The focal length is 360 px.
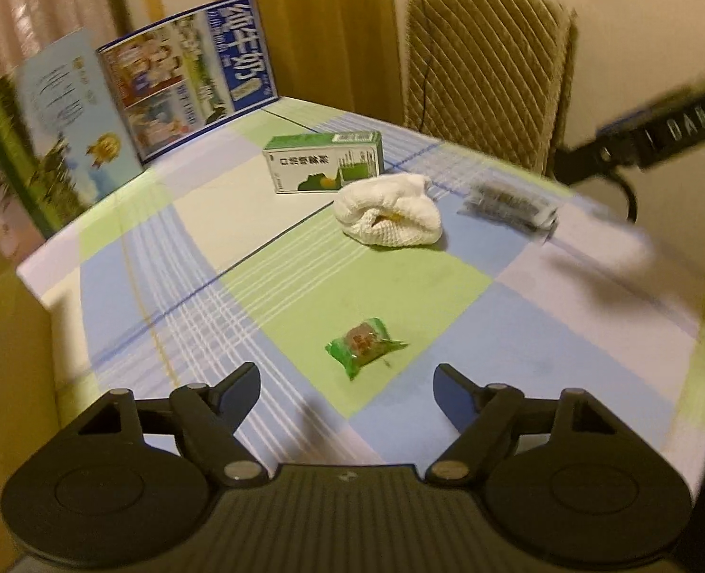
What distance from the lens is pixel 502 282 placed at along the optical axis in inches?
9.84

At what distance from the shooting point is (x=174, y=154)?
511mm

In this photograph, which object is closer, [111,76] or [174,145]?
[111,76]

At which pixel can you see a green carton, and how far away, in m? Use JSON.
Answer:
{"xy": [325, 161], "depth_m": 0.329}

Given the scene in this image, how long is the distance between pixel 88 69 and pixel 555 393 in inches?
25.25

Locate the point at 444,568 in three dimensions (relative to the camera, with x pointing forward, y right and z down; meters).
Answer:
(0.037, 0.013, 0.040)

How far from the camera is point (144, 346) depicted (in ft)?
0.830

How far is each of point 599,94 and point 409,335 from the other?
2.428 ft

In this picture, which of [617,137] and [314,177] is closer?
[617,137]

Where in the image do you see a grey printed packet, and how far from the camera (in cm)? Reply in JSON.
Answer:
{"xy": [511, 205], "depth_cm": 27.4}

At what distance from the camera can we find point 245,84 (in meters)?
0.542

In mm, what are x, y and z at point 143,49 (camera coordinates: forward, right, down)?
(392, -329, -374)

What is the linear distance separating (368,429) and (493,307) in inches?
4.73

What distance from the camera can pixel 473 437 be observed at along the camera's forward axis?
0.071 metres

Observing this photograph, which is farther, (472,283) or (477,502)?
(472,283)

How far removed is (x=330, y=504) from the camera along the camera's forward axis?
52 millimetres

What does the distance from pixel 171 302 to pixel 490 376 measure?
26.1 centimetres

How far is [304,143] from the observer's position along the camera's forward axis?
0.323 m

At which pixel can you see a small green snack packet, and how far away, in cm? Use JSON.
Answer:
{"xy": [363, 346], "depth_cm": 21.6}

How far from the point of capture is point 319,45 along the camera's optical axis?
693 mm

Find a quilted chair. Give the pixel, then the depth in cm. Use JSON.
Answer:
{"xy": [484, 62], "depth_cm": 64.7}

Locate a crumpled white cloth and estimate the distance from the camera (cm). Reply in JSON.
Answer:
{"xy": [389, 210], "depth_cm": 26.6}
